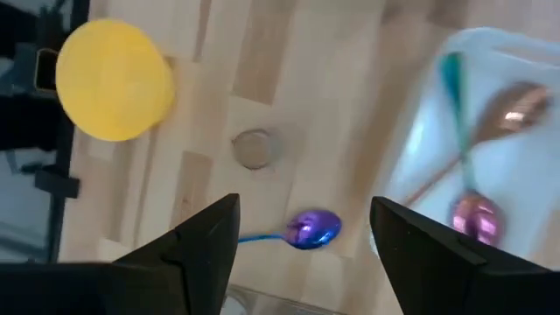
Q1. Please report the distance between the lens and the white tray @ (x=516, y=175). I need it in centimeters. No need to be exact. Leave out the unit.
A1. 29

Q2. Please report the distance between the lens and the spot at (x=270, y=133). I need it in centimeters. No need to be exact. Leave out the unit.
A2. 32

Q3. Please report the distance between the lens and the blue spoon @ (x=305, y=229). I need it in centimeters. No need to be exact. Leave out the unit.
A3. 31

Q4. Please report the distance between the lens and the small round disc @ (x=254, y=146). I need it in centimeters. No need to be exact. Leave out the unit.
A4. 27

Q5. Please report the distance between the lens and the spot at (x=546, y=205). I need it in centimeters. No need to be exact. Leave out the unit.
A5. 29

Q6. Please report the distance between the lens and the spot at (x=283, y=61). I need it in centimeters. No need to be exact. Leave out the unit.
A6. 31

